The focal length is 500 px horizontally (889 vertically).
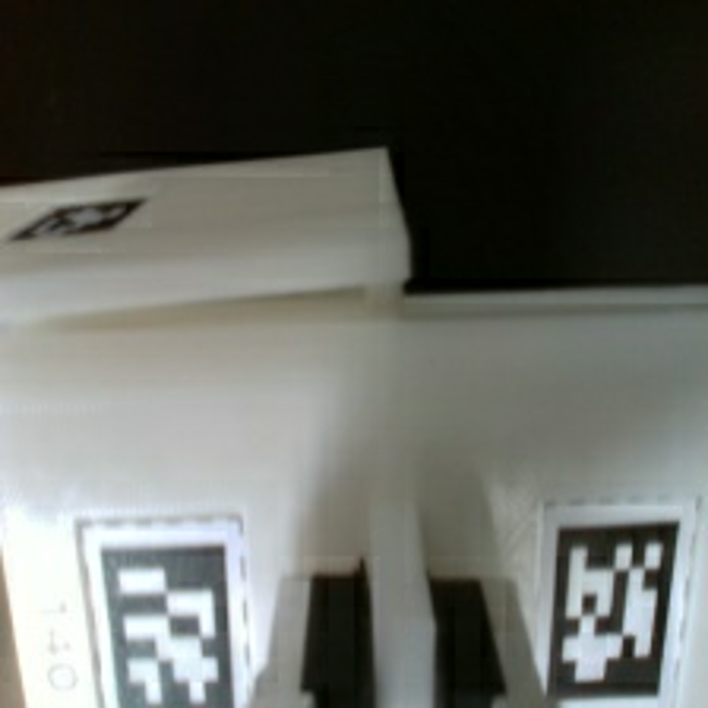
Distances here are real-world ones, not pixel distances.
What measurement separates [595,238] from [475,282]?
3.1cm

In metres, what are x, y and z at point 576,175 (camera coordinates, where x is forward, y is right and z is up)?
(0.127, 0.055, 0.025)

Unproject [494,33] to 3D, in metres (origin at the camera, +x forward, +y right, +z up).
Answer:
(0.121, 0.033, 0.043)

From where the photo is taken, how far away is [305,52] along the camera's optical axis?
0.400 feet

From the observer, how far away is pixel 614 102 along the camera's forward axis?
0.124 metres

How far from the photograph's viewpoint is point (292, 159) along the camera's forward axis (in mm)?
125

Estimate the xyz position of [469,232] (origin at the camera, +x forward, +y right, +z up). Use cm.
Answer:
(13.0, 2.9, 1.7)

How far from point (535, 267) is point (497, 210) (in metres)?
0.014

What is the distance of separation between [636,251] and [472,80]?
0.166ft

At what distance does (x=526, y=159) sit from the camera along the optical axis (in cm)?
12.7

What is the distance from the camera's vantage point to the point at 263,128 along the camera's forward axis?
0.411 ft

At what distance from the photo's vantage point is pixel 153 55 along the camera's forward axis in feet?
0.400

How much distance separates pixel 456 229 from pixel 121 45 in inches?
3.41

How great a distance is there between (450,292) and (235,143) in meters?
0.060

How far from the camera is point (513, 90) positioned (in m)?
0.124

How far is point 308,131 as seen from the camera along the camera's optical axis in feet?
0.411

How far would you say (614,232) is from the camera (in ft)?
0.426

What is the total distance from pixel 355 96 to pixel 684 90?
8.1 centimetres
